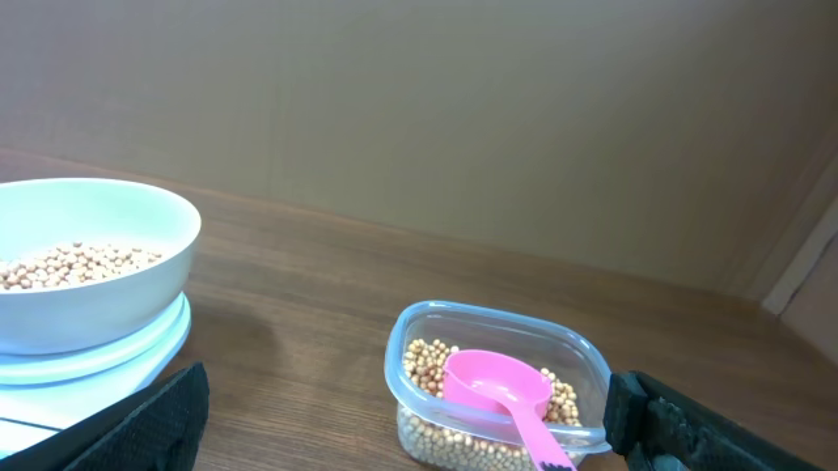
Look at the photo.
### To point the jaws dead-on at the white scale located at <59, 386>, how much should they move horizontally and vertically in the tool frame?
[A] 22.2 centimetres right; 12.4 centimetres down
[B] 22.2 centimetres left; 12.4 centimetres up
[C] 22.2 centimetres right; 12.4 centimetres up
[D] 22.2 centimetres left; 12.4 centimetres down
[D]

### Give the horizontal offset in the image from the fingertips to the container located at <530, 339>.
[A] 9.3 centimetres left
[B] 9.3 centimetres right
[B]

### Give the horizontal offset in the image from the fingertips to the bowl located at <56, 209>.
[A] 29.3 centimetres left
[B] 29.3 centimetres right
[A]

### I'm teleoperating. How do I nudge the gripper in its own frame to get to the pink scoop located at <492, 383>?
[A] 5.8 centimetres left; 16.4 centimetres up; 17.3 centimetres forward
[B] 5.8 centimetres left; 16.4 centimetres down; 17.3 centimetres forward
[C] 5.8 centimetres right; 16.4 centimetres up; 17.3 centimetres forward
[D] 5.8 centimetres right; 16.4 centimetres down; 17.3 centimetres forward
[D]

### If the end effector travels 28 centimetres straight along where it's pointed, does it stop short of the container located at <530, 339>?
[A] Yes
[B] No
[B]

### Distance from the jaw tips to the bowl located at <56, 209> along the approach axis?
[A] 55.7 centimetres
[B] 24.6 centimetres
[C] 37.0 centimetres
[B]

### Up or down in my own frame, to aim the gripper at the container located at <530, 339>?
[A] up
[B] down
[B]

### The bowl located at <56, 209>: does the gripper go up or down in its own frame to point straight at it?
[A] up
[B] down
[B]

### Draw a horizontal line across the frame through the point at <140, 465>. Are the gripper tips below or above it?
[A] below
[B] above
[B]

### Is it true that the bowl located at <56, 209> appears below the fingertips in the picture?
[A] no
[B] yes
[A]

